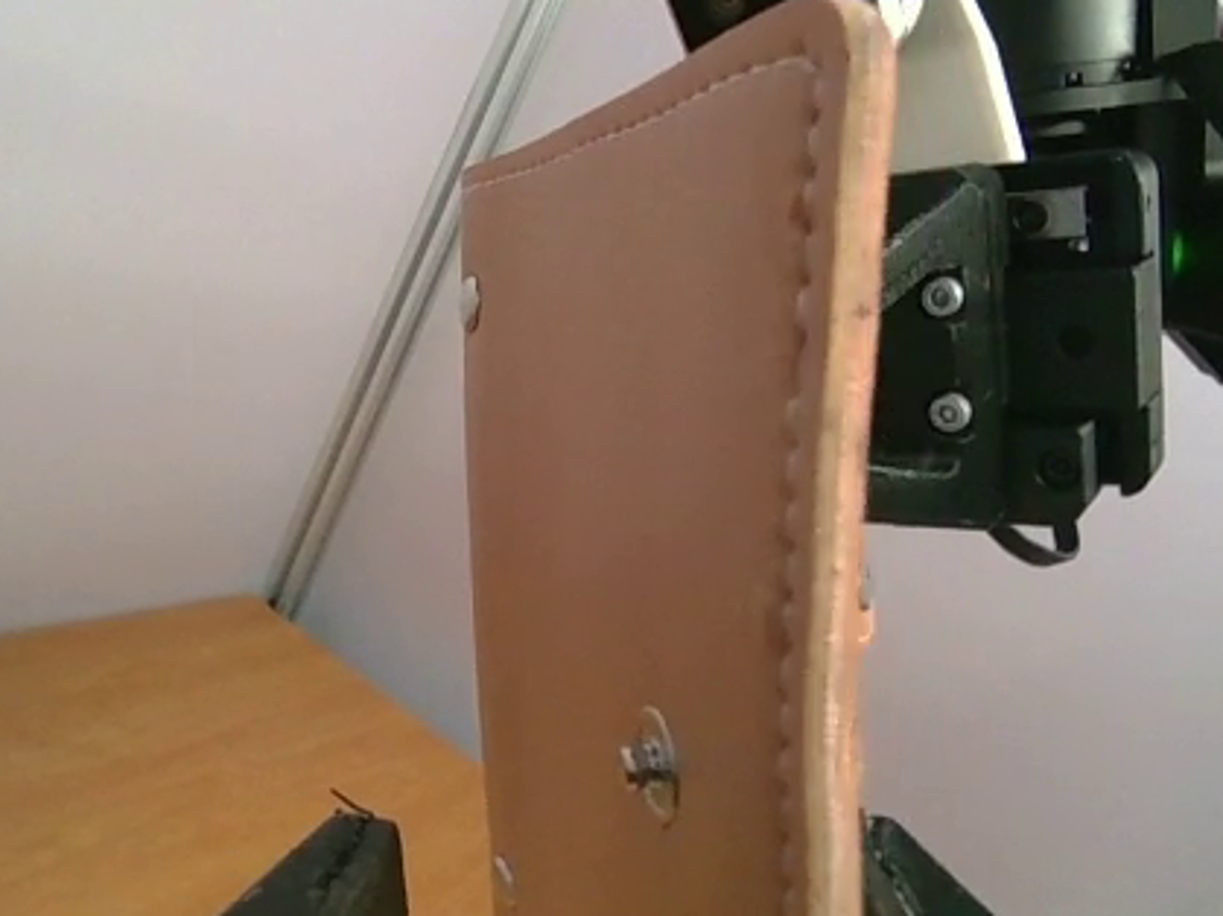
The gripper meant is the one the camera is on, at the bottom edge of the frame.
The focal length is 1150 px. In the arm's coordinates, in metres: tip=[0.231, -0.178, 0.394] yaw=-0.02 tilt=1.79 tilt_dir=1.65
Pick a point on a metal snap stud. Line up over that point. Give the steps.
Metal snap stud: at (649, 759)
Spot straight below the gripper: (611, 877)
Offset right in the picture ≈ -0.001 m
Offset up in the picture ≈ 0.004 m
Picture right, in the arm's axes = (cos(yaw), sin(yaw)) = (cos(-0.02), sin(-0.02)) = (1.000, -0.020)
Picture up, in the arm's axes = (-sin(yaw), cos(yaw)) = (0.020, 1.000)
Move = offset right × picture right + offset up × picture up = -0.001 × (1.000, -0.020) + 0.004 × (0.020, 1.000) = (-0.001, 0.004) m
Target = tip + move = (0.231, -0.178) + (-0.001, 0.004) = (0.230, -0.174) m
Length of the move = √((-0.001)² + 0.004²) = 0.004 m
Lined up to begin with (within 0.02 m)? 0.004 < 0.02, so yes
